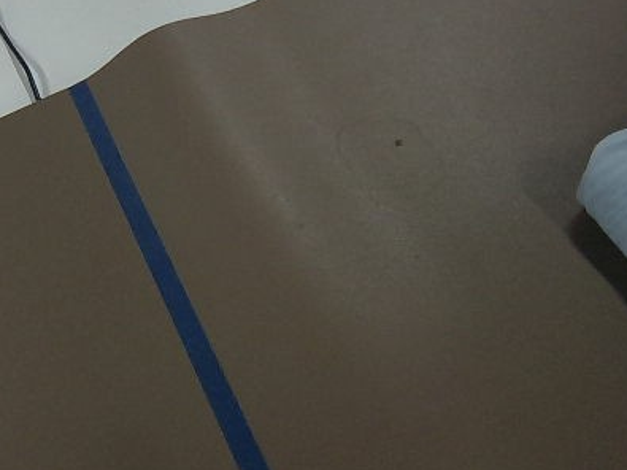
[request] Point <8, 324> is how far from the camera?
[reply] 31.0 cm
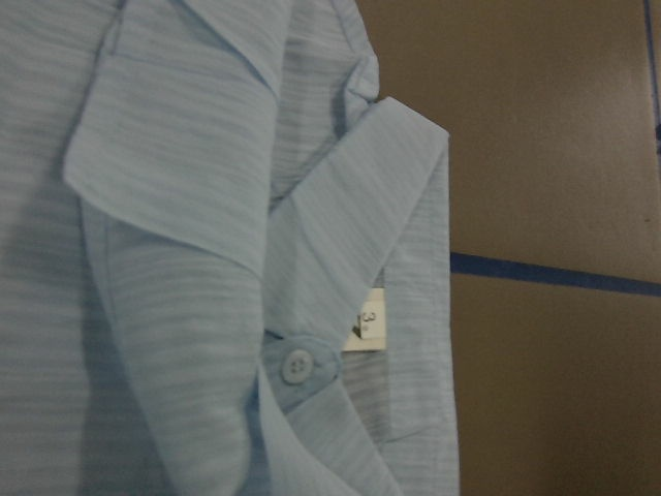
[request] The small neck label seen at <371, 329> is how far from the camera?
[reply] 19.5 cm
